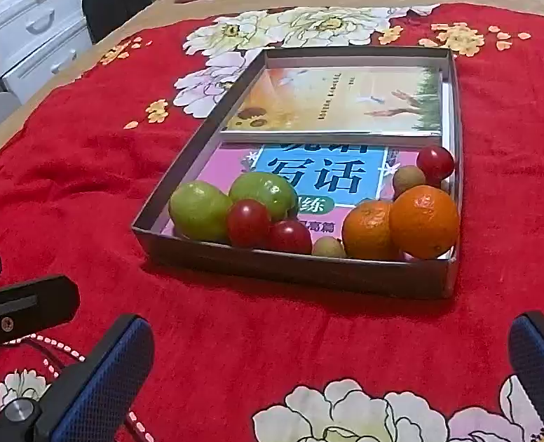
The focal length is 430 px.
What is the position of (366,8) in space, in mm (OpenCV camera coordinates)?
(137, -321, 583)

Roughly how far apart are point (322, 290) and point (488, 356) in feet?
0.367

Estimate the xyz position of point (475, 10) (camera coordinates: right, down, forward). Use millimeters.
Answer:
(277, -293, 498)

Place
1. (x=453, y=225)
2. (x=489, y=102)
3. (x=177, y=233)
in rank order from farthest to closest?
(x=489, y=102) > (x=177, y=233) > (x=453, y=225)

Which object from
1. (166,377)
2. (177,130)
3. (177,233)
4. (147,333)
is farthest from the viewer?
(177,130)

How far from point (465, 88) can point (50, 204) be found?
17.82 inches

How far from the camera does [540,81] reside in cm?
36.6

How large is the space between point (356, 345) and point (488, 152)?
198mm

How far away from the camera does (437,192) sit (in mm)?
229

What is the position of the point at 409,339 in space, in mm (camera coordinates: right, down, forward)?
(78, 70, 234)

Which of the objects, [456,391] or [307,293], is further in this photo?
[307,293]

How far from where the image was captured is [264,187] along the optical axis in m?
0.295

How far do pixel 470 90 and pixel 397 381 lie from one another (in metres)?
0.310

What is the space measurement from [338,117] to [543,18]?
366mm

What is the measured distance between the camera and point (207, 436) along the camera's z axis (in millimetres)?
223

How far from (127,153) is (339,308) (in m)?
0.294

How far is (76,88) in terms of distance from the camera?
23.60 inches

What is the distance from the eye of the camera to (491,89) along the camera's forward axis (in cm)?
38.0

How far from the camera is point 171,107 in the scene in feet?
1.571

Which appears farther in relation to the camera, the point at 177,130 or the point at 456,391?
the point at 177,130

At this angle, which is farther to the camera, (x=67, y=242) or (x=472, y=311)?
(x=67, y=242)

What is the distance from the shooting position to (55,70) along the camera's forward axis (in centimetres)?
139.0

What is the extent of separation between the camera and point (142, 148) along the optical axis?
17.08 inches
